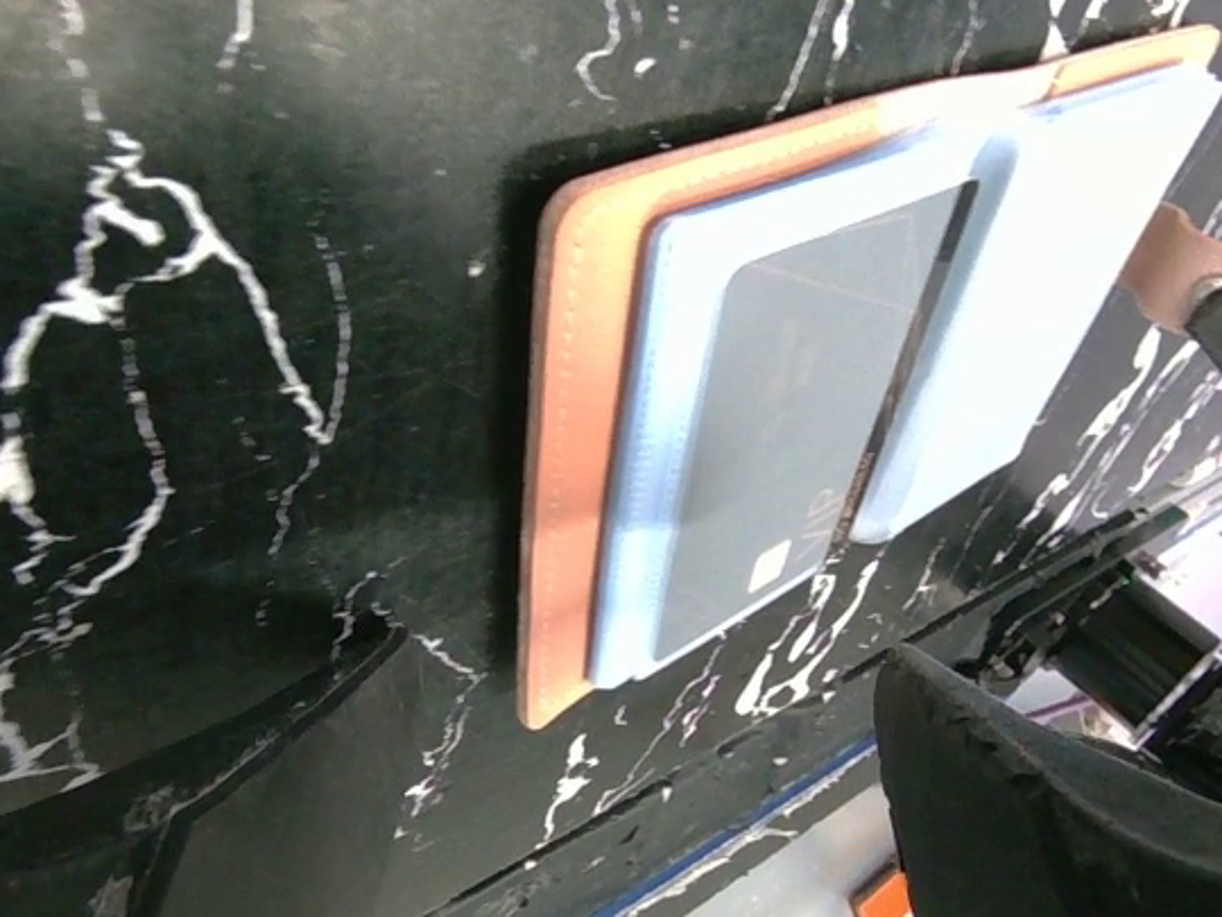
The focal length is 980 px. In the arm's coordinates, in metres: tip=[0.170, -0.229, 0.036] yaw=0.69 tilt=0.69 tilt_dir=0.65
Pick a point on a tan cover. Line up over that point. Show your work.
Tan cover: at (600, 213)
Spot straight below the gripper: (581, 585)
Offset right in the image: about 0.009 m
Offset up in the image: about 0.064 m
Image right, in the arm's axes = (cos(yaw), sin(yaw)) = (cos(0.69), sin(0.69)) = (0.771, 0.637)
Image up, in the arm's axes = (-sin(yaw), cos(yaw)) = (-0.637, 0.771)
Move = offset right * image right + offset up * image up = 0.009 * (0.771, 0.637) + 0.064 * (-0.637, 0.771) = (-0.034, 0.055) m
Goal = tip + move = (0.170, -0.229) + (-0.034, 0.055) = (0.136, -0.174) m
Distance to move = sqrt((-0.034)^2 + 0.055^2) = 0.065 m
Lined up before moving (within 0.02 m)? 0.065 >= 0.02, so no
